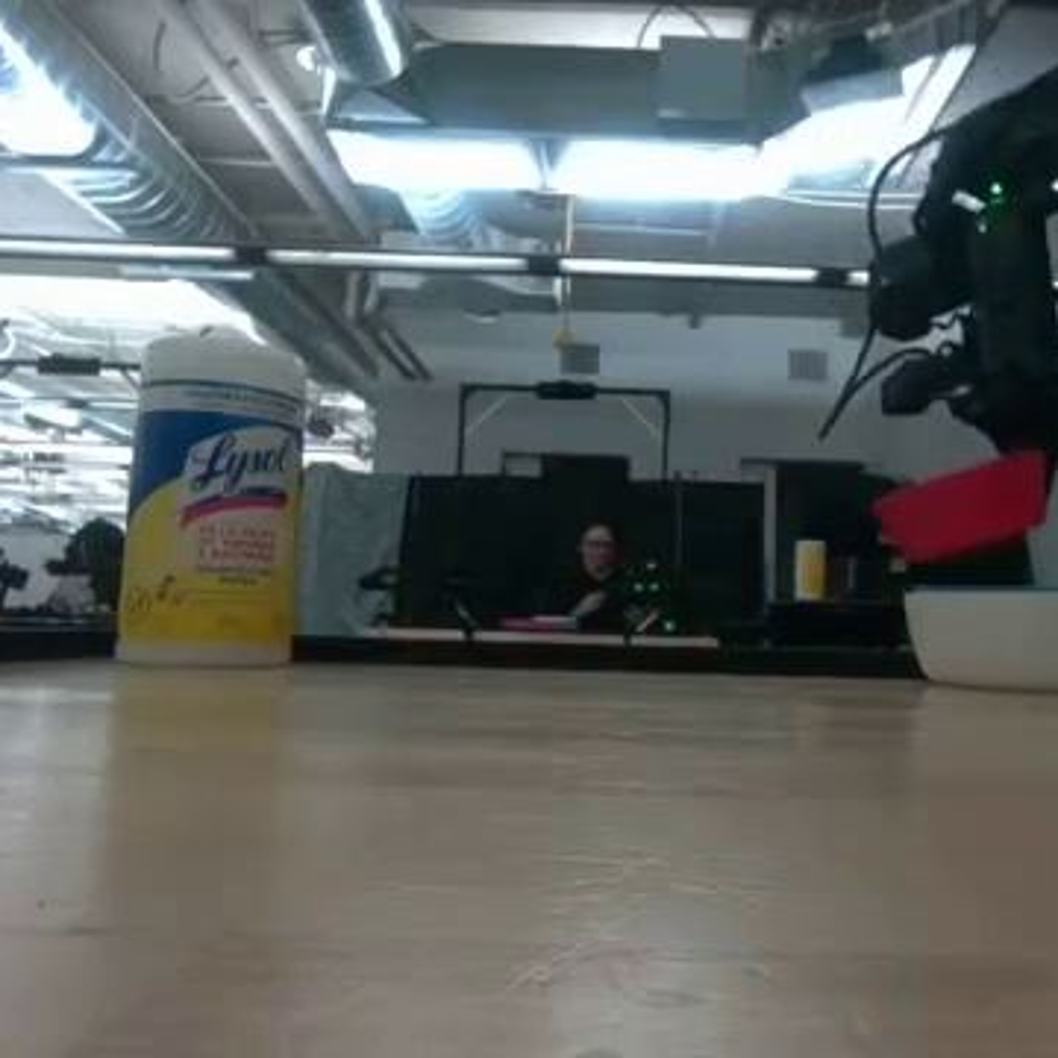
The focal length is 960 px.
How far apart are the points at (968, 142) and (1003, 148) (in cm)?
2.4
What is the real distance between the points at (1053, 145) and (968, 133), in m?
0.056
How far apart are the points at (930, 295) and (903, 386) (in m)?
0.112
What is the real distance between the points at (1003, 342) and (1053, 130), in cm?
14.1
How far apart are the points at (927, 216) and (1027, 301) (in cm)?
10.0
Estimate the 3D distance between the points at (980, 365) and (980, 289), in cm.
5.2
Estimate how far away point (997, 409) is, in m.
0.637
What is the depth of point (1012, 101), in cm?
64.9
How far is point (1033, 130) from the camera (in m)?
0.638
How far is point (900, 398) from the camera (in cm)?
63.5
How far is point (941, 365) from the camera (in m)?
0.628
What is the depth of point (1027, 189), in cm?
64.5
